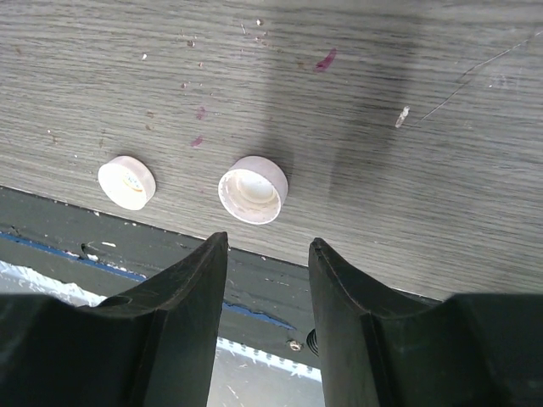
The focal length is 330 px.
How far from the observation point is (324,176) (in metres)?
0.151

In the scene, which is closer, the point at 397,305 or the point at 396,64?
the point at 397,305

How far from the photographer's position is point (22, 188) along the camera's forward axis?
0.240 metres

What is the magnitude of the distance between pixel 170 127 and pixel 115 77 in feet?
0.110

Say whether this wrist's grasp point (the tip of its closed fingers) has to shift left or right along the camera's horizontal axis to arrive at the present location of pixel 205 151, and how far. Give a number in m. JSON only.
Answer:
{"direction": "left", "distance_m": 0.030}

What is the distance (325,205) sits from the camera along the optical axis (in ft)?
0.525

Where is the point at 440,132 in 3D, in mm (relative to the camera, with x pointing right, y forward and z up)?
(62, 123, 26)

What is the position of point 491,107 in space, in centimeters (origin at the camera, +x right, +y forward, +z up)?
(7.5, 11.2, 3.3)

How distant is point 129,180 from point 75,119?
0.045m

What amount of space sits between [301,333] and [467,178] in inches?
6.01

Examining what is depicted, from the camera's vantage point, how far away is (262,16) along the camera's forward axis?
0.119 metres

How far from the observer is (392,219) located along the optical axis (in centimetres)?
15.2

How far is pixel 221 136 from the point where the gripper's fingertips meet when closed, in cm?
5.4

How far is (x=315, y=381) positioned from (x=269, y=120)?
22.1 centimetres

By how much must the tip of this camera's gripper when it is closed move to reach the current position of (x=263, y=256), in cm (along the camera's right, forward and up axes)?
(-0.3, 4.9, -1.4)

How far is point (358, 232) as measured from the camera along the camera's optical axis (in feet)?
0.536

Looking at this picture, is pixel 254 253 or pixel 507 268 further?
pixel 254 253

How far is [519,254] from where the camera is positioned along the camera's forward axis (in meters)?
0.142

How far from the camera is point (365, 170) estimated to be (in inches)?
5.59

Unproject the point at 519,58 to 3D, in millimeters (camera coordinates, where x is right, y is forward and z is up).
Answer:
(77, 102, 45)

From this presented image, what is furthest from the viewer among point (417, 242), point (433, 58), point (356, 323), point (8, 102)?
point (8, 102)

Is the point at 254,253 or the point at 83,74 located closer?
the point at 83,74

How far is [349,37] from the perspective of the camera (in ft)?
0.373

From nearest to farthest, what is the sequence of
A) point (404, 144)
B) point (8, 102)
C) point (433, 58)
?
point (433, 58), point (404, 144), point (8, 102)

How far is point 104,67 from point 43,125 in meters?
0.069

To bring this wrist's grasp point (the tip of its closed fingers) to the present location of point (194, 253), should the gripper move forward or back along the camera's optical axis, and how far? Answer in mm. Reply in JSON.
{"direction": "back", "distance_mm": 31}

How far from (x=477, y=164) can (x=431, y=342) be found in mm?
107
